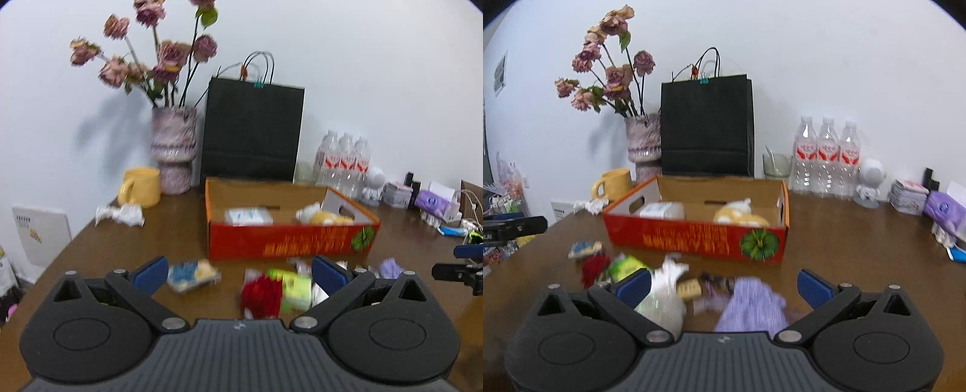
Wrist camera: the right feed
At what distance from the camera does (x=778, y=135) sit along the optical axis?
2.011ft

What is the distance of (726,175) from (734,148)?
7.5 centimetres

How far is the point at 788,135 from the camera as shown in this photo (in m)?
0.606

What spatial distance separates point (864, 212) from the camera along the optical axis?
20.02 inches

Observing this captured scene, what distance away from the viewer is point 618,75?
44.2 centimetres

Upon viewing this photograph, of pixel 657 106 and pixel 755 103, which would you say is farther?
pixel 657 106

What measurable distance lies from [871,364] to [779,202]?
1.630 feet

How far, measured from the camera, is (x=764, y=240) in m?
0.325

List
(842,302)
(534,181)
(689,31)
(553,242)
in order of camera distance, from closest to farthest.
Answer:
(842,302)
(553,242)
(689,31)
(534,181)

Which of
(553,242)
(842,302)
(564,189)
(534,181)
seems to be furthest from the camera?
(534,181)

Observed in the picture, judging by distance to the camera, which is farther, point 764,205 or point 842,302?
point 764,205

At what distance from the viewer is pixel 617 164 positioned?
828 mm

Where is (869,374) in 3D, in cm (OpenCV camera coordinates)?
(3.4, 3.7, 3.5)

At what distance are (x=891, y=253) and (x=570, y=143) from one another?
4.162ft

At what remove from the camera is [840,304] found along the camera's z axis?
0.071 m

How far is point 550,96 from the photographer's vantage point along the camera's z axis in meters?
0.777

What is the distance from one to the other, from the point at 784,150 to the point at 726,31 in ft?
1.365

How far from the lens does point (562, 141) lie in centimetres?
86.9

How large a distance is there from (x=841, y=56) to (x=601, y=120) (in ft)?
2.928

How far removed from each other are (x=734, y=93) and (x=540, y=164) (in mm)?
1261

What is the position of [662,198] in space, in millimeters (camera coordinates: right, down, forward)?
(-171, -48, 592)

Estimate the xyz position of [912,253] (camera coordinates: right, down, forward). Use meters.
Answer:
(0.384, 0.075, 0.338)

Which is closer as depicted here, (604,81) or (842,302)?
(842,302)
